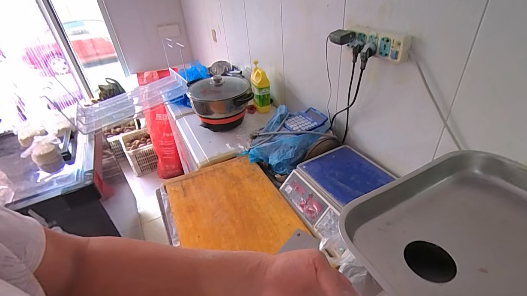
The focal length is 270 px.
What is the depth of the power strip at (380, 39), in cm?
76.3
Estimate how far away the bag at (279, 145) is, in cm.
106.0
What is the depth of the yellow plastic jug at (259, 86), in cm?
141.1
